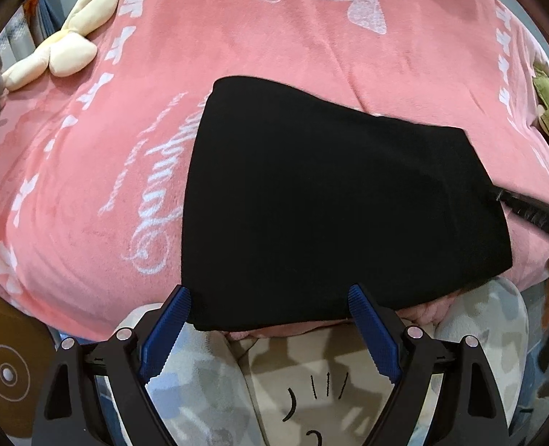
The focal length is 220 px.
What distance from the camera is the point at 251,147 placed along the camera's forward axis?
0.498ft

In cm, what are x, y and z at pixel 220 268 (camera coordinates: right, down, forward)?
(-3.1, 2.6, 12.4)

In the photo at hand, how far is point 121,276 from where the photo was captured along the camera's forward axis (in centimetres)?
18.3

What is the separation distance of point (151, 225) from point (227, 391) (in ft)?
0.534

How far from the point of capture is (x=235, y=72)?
1.039 ft

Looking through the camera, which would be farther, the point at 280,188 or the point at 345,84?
the point at 345,84

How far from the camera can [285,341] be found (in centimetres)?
19.6

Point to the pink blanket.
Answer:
[88,201]

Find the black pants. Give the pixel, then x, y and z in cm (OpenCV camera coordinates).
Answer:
(341, 209), at (4.2, -0.9, 13.5)

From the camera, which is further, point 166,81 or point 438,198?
point 166,81

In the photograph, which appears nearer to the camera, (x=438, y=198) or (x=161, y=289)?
(x=438, y=198)

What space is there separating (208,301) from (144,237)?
0.109 metres

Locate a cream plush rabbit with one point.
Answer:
(63, 46)

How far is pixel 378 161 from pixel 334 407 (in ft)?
0.664

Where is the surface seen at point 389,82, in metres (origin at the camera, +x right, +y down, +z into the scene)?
(0.224, -0.273, 0.329)

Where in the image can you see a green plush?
(547, 104)

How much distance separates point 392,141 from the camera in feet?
0.516

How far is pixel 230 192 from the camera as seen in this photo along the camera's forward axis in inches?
5.55

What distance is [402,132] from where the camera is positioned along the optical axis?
16.3 cm

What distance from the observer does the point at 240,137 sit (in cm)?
15.6

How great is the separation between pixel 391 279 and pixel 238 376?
6.30 inches
